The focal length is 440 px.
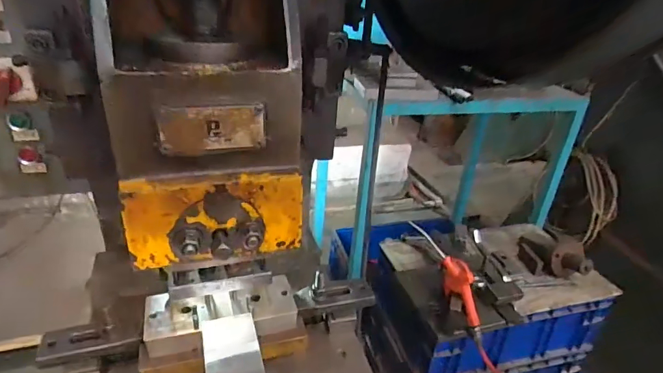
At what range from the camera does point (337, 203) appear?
203.6cm

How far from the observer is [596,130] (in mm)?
1223

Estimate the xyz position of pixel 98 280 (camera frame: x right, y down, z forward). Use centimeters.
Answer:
(-43.7, 17.6, 81.6)

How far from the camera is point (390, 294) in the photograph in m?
1.070

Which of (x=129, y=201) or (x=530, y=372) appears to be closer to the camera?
(x=129, y=201)

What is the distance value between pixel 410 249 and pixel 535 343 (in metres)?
0.355

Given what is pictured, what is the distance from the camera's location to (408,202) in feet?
7.488

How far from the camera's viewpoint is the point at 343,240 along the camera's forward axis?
1431 millimetres

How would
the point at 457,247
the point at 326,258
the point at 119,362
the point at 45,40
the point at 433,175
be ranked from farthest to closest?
the point at 433,175 → the point at 326,258 → the point at 457,247 → the point at 119,362 → the point at 45,40

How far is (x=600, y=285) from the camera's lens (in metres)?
0.992

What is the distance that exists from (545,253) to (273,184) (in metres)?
0.858

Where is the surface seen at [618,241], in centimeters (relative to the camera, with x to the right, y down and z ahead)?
(84.3, 16.1, 127.8)

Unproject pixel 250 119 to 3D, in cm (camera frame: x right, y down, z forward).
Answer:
(-7.4, -6.1, 39.7)

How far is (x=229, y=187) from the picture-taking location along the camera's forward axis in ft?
1.353

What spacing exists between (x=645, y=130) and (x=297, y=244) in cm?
124.8

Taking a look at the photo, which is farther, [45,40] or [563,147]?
[563,147]

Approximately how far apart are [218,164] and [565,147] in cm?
106.2

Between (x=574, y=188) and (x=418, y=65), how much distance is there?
108.8 centimetres

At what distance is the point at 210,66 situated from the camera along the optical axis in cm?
37.2

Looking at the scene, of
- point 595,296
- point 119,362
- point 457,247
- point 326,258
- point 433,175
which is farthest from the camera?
point 433,175

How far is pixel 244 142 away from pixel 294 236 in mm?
119

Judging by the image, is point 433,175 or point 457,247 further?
point 433,175

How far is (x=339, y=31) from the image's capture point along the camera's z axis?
460 millimetres
